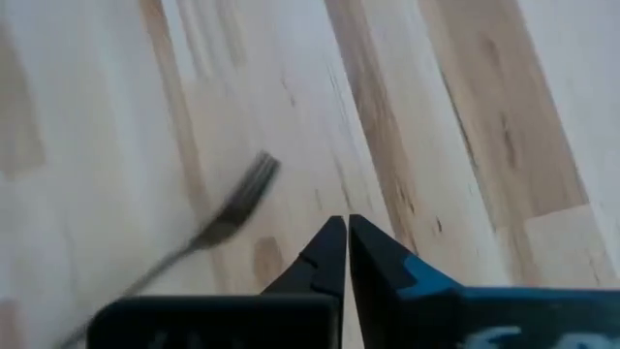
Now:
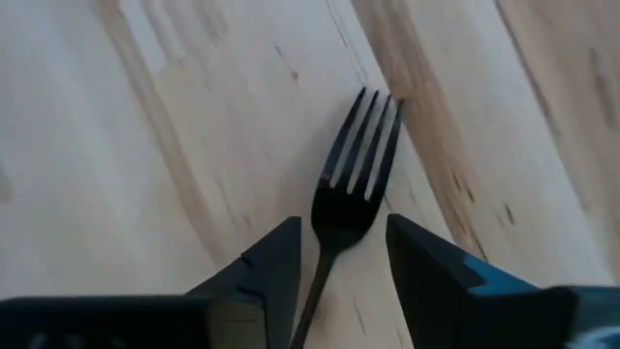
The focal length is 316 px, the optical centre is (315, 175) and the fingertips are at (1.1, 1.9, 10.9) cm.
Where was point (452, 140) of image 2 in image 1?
[403, 163]
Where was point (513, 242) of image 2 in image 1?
[441, 247]
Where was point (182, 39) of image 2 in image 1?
[212, 62]
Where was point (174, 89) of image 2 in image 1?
[198, 99]
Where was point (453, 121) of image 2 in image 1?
[405, 150]
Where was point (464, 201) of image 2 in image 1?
[406, 210]
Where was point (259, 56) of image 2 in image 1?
[269, 84]
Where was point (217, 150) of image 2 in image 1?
[222, 149]
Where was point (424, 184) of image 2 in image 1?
[378, 194]
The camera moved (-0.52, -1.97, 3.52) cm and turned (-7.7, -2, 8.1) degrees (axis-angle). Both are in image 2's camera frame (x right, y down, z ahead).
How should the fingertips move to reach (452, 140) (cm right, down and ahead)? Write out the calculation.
Match in image 1: (403, 163)
Lens distortion: small
Without the rotation = (403, 163) rotated by (7.7, 2, -8.1) degrees = (411, 106)
Parallax in x = 411 - 452 = -41 px
Pixels from centre = 411 - 315 = 96 px
Depth = (focal length * move right - pixels from centre * move ahead) / parallax = (316 * (-0.52) - 96 * 3.52) / (-41) = (-164.32 - 337.92) / (-41) = -502.24 / (-41) = 12.2 cm
Right of the camera = (x - centre x) * depth / focal length = (452 - 315) * 12.2 / 316 = 5.3 cm
Down from the camera = (y - centre y) * depth / focal length = (140 - 175) * 12.2 / 316 = -1.4 cm
From the fingertips = (right, down, depth) - fingertips = (5.3, -1.4, 12.2) - (1.1, 1.9, 10.9) = (4.2, -3.3, 1.3) cm
Is that point where the fingertips would close? no
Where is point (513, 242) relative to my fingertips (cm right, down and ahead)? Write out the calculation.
Match in image 1: (441, 247)
Lens distortion: small
Without the rotation = (441, 247) rotated by (7.7, 2, -8.1) degrees = (458, 185)
Parallax in y = 185 - 242 = -57 px
Pixels from centre = 185 - 175 = 10 px
Depth = (focal length * move down - pixels from centre * move ahead) / parallax = (316 * (-1.97) - 10 * 3.52) / (-57) = (-622.52 - 35.2) / (-57) = -657.72 / (-57) = 11.5 cm
Right of the camera = (x - centre x) * depth / focal length = (513 - 315) * 11.5 / 316 = 7.2 cm
Down from the camera = (y - centre y) * depth / focal length = (242 - 175) * 11.5 / 316 = 2.4 cm
From the fingertips = (right, down, depth) - fingertips = (7.2, 2.4, 11.5) - (1.1, 1.9, 10.9) = (6.1, 0.5, 0.6) cm
Is that point where the fingertips would close? no
